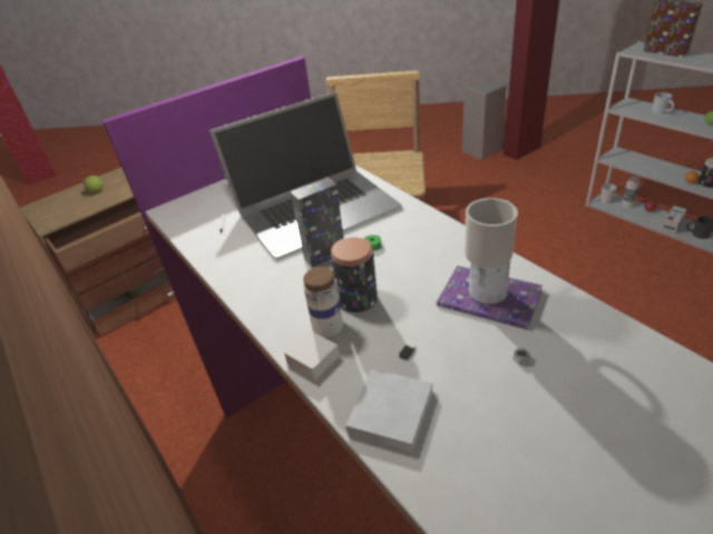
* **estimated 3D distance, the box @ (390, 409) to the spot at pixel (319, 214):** 46.1 centimeters
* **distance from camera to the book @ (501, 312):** 102.4 centimeters
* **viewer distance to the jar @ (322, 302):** 96.9 centimeters
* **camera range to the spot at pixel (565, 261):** 258.0 centimeters
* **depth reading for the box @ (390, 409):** 86.4 centimeters
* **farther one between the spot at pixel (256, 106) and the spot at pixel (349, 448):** the spot at pixel (256, 106)
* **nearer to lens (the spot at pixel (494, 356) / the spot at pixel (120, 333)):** the spot at pixel (494, 356)
